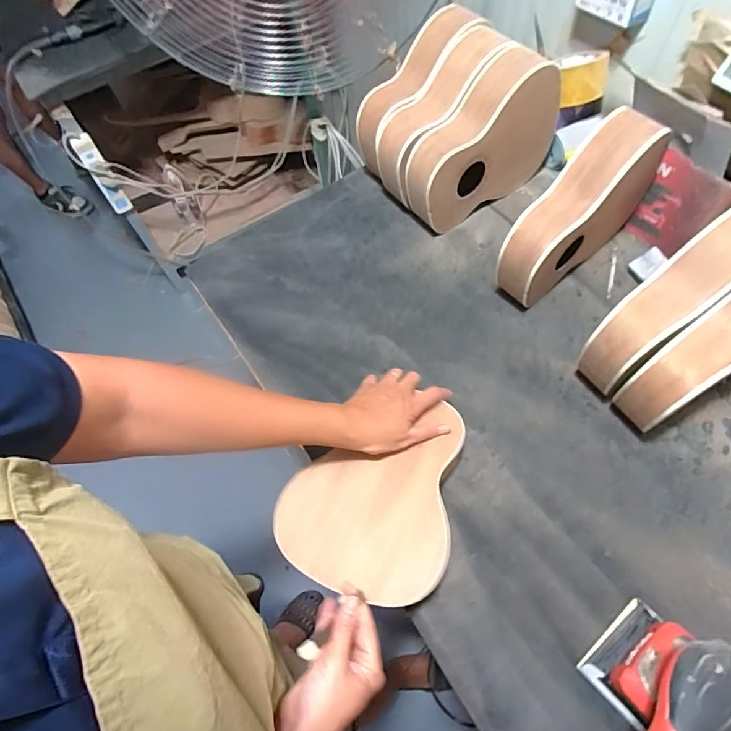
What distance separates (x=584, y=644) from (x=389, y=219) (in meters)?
0.722

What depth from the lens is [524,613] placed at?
1.662 ft

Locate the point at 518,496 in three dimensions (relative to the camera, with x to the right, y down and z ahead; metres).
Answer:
(0.205, 0.179, 0.580)

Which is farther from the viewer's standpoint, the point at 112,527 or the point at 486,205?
the point at 486,205

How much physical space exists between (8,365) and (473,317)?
0.598m

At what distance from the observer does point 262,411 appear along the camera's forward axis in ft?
1.481

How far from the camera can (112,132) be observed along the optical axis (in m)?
1.766

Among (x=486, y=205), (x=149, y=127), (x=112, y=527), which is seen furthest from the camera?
(x=149, y=127)

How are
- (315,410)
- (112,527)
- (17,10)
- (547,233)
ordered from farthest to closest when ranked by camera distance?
(17,10)
(547,233)
(315,410)
(112,527)

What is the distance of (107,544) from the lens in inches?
9.01

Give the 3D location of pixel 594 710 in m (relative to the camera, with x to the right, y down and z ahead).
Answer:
(0.253, 0.382, 0.451)

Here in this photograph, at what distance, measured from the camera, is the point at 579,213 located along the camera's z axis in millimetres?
615

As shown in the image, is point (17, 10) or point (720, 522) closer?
point (720, 522)

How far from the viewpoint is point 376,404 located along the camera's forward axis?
0.534 m

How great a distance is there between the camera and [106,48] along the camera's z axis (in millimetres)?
1211

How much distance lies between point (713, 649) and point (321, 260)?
733mm

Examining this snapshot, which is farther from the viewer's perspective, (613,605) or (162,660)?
(613,605)

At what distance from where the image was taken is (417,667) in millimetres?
1100

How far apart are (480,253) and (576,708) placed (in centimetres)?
66.2

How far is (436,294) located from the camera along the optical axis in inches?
29.72

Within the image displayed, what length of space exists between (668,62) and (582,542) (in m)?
0.740

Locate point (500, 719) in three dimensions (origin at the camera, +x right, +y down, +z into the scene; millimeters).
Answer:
(150, 395, 455)

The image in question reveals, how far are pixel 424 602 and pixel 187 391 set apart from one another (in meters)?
0.375
